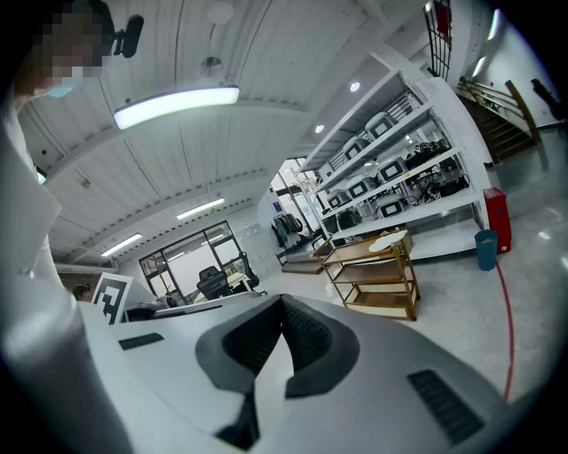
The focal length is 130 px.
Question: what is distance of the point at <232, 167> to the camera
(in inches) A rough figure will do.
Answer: The point at <232, 167> sits about 106 in away.

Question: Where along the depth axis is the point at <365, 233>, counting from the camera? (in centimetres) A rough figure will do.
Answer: Looks like 167 cm.

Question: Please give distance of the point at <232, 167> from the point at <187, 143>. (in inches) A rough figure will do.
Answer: It's about 48 in.

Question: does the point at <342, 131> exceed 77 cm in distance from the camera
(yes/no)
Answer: yes

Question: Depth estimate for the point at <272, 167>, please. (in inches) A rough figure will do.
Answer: Estimated at 130 in.

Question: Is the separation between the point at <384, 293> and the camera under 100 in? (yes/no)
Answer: yes

